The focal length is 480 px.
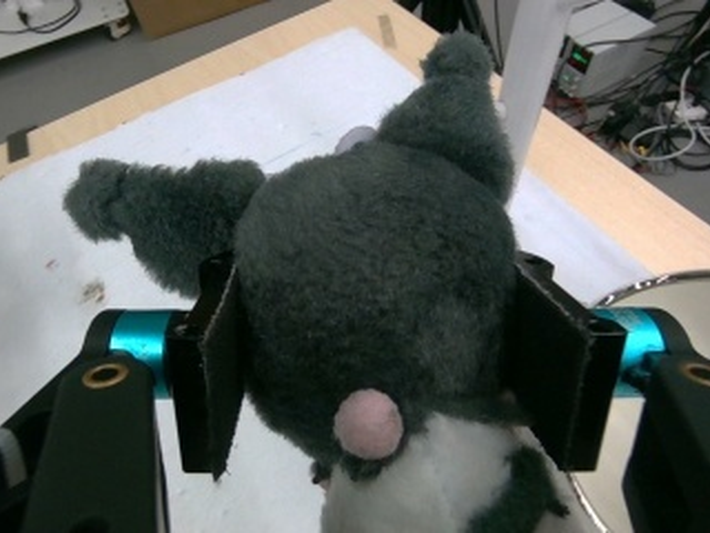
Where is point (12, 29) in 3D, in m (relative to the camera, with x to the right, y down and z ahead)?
(-1.182, -0.816, 1.566)

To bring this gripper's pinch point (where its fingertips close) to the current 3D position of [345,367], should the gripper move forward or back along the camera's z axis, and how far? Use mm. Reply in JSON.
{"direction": "back", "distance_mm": 35}

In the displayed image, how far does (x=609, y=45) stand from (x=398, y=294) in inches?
55.03

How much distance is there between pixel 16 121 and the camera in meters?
1.418

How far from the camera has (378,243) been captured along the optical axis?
0.254ft

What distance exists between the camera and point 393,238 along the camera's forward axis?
0.078 m

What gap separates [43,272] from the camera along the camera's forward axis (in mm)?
360

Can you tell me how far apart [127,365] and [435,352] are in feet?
0.153

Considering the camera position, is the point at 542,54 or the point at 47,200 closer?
the point at 542,54

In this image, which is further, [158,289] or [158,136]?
[158,136]

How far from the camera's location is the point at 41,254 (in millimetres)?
370

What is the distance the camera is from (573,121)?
1288mm

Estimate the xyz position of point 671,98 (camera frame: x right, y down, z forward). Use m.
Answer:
(0.796, -0.424, 1.274)

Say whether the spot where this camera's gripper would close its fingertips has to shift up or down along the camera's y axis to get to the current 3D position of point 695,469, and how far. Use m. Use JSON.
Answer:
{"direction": "down", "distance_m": 0.017}

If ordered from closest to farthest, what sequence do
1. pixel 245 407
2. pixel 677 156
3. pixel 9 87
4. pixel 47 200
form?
pixel 245 407 < pixel 47 200 < pixel 677 156 < pixel 9 87

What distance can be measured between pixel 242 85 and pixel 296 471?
1.197ft

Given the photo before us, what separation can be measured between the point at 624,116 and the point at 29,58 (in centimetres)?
187.9

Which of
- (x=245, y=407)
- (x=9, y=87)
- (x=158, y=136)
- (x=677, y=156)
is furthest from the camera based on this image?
(x=9, y=87)

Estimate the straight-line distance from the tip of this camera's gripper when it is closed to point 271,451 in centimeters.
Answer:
19.8

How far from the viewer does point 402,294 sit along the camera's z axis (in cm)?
7.6

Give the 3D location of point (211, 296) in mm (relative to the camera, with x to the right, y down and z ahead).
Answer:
(-23, 5, 78)

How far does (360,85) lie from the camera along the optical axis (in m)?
0.455

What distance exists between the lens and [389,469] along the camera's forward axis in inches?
2.84

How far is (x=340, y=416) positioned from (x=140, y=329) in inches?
1.45

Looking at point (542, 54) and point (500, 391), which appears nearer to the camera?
point (500, 391)

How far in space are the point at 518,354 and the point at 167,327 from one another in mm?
61

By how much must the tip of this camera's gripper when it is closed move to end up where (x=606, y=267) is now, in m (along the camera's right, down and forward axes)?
(0.166, -0.006, 0.219)
